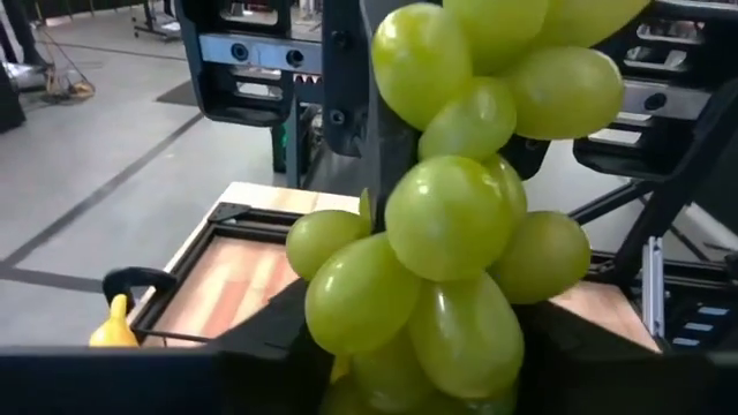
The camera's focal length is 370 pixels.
- more remote of point (91, 331) and point (543, 129): point (91, 331)
- point (147, 171) camera distance (centimeters): 239.7
- real distance point (381, 53) to point (91, 268) (centimeters): 207.3
- point (353, 66) depth estimate (centimeters): 11.7
- point (381, 53) observed depth (centimeters): 6.8
- range to point (454, 291) (centimeters): 6.7
- distance from camera to point (91, 268) (centimeters): 167.9
